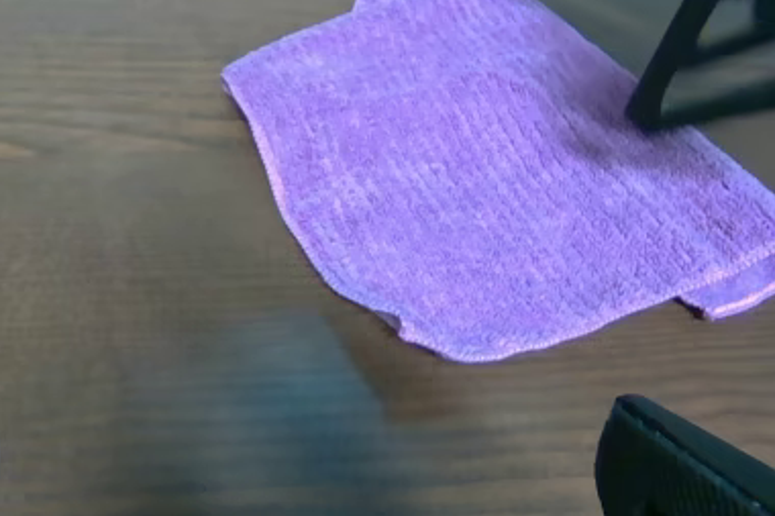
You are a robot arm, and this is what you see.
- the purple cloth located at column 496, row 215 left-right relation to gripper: Right
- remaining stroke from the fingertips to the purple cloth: 19.8 cm
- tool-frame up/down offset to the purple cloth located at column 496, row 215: Down 6.9 cm
